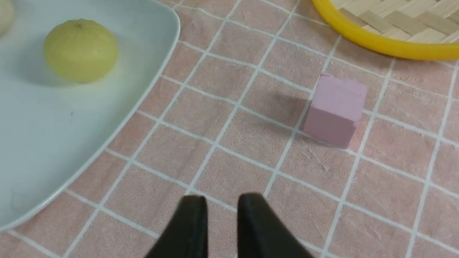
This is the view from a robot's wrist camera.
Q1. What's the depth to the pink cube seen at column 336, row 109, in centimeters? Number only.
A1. 33.3

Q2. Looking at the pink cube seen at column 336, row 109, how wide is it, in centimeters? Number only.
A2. 3.4

